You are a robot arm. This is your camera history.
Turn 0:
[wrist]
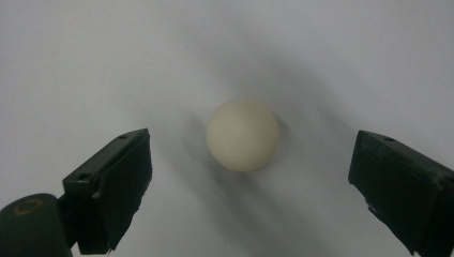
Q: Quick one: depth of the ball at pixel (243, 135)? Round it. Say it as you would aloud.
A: five inches
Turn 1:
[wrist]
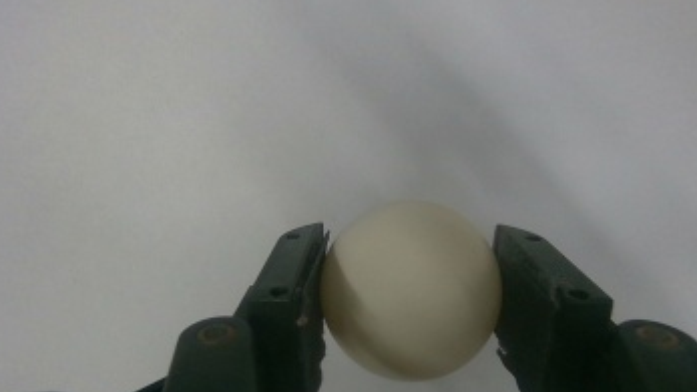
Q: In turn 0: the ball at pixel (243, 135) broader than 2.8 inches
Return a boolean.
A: false
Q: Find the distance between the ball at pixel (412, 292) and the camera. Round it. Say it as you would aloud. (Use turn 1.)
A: three inches
